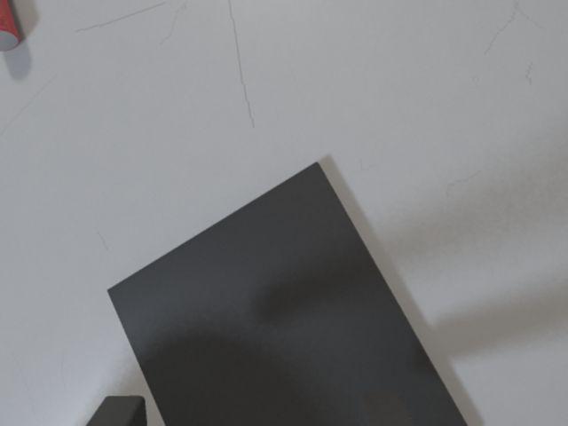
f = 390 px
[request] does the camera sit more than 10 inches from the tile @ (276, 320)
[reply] No
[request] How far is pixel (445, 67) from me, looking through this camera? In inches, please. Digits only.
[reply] 4.8
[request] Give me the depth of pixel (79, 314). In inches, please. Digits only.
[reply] 6.3
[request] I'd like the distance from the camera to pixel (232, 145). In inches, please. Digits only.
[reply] 5.6
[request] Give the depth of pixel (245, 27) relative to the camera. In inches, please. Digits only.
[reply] 5.6
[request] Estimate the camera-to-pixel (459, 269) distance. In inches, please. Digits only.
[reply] 4.7
